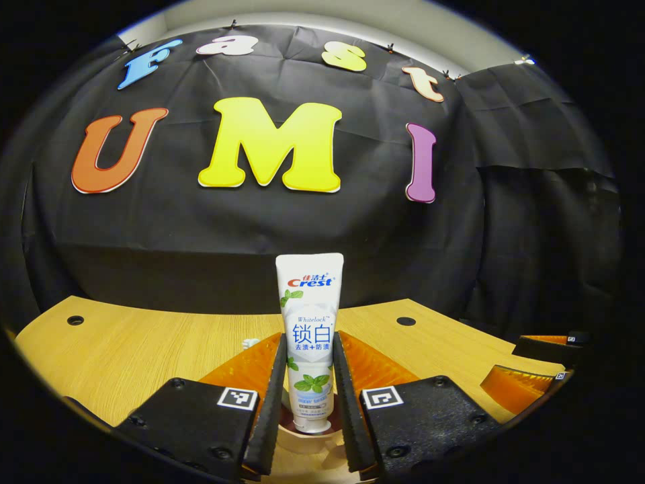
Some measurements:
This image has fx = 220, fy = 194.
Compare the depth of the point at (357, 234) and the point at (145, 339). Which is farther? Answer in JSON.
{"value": "point at (357, 234)"}
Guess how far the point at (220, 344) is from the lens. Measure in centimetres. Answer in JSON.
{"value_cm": 31.8}
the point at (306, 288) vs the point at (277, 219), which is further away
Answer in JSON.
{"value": "point at (277, 219)"}
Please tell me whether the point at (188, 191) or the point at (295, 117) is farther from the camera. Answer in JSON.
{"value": "point at (295, 117)"}
